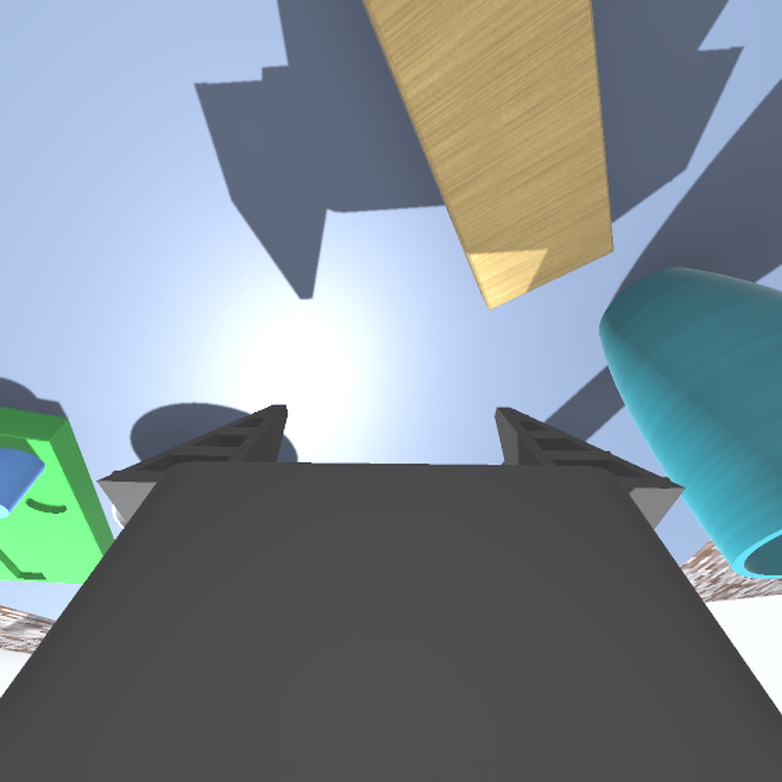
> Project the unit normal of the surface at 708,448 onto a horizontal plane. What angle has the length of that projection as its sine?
around 88°
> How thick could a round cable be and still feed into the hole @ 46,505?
around 0.018 meters
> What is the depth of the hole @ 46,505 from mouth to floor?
around 0.004 meters
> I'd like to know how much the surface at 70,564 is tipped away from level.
around 0°
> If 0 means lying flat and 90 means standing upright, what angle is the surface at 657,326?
around 81°
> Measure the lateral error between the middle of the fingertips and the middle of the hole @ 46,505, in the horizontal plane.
around 0.203 meters
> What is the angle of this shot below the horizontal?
around 46°
